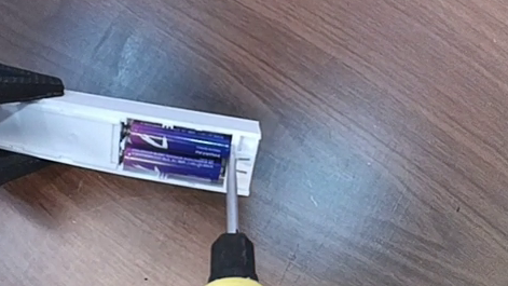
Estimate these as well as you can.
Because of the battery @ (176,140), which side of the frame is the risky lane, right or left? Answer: left
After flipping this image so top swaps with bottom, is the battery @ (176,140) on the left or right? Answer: left
